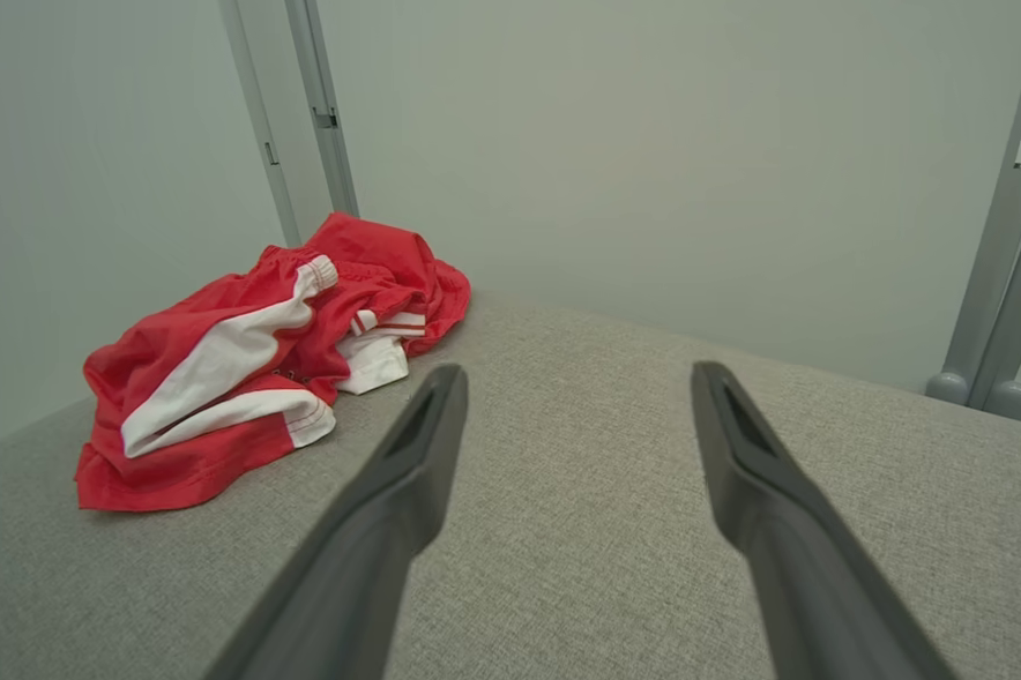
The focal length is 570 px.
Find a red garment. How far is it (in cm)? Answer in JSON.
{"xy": [213, 381], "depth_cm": 30.8}
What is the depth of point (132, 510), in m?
0.289
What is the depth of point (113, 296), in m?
0.675
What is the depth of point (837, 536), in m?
0.072
